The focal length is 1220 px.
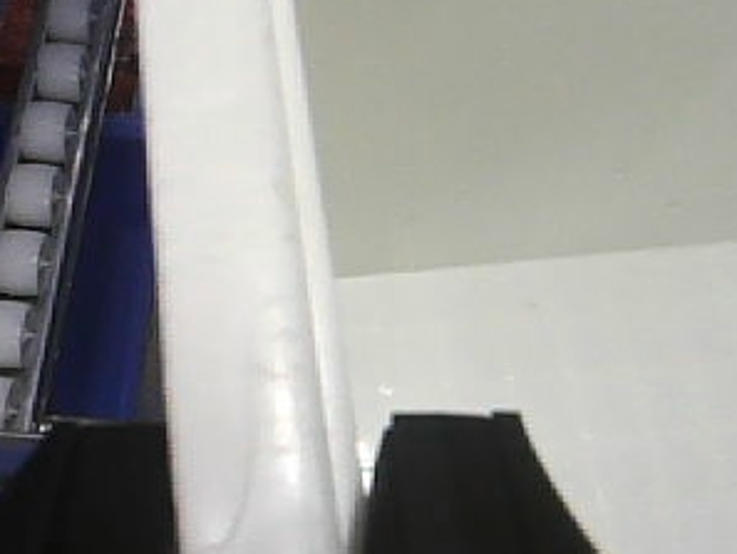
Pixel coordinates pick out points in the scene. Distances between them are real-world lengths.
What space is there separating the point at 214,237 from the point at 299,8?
0.476 ft

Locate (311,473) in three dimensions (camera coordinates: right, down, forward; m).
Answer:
(-0.005, 0.017, 0.107)

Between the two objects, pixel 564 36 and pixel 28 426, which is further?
pixel 28 426

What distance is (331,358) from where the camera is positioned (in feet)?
0.39

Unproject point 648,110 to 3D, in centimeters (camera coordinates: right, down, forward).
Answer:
(6.1, -3.7, 27.3)

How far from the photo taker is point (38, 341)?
1.671 feet

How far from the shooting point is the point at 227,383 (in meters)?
0.11

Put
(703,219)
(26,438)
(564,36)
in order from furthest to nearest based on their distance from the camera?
(26,438) → (703,219) → (564,36)

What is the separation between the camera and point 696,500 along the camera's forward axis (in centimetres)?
33.1

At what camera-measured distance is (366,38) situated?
0.815ft

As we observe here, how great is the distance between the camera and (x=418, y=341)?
1.167 feet

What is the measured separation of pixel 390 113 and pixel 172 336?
0.17 m

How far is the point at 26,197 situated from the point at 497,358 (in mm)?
271

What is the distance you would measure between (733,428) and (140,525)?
10.33 inches

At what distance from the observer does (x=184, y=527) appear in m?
0.10

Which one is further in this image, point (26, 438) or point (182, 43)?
point (26, 438)

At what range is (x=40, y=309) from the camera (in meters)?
0.52

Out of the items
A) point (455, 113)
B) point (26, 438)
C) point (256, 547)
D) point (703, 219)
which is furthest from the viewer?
point (26, 438)

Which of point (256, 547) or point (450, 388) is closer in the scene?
point (256, 547)

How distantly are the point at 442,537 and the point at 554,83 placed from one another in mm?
176

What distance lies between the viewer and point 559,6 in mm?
229

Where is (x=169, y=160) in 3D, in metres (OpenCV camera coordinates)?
(-0.018, -0.011, 0.113)

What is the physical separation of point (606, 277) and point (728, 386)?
0.137 feet
